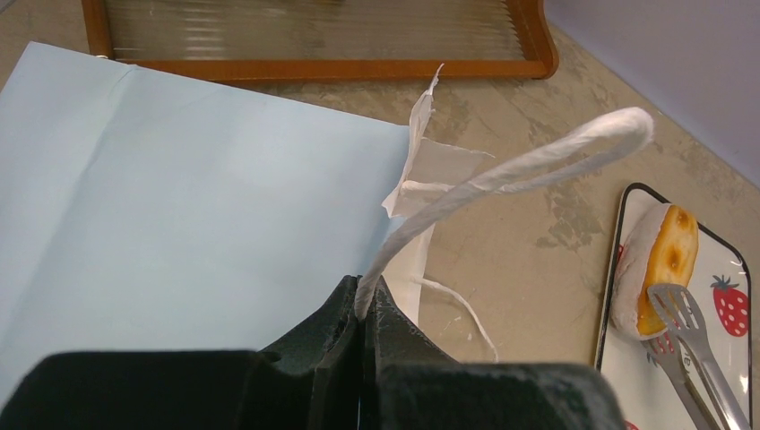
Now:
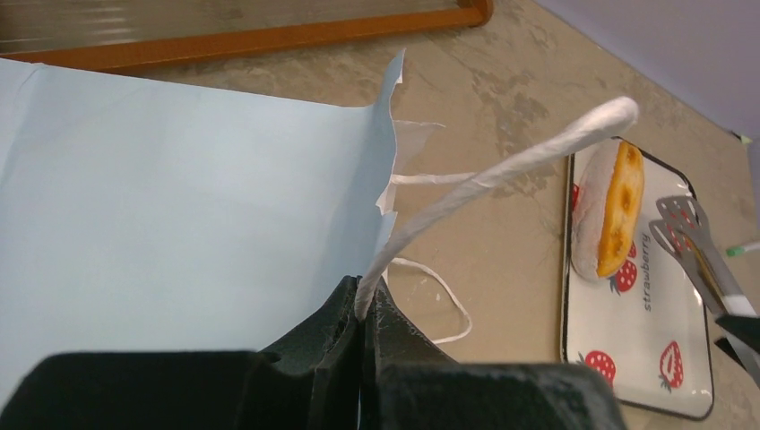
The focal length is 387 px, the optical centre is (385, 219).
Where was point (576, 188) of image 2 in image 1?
[621, 248]
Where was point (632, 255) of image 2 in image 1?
hidden
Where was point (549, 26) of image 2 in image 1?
[611, 86]
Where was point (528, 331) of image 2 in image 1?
hidden
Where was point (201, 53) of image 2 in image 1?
[284, 75]
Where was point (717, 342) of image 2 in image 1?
out of view
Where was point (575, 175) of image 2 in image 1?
[622, 236]
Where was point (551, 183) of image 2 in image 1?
[596, 240]
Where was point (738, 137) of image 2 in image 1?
out of view
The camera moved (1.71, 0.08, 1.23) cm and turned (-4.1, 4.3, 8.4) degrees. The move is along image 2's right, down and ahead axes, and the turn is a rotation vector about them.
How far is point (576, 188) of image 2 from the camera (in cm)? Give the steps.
In image 1: (621, 248)
Lens distortion: small
With the camera's turn undone = (621, 248) rotated by (4.1, -4.3, -8.4) degrees = (583, 188)
Parallax in x = 583 - 576 = 7 px, too small to triangulate
Depth: about 50.2 cm
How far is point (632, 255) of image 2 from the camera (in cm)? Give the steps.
In image 1: hidden, so can't triangulate
Depth: about 51.9 cm
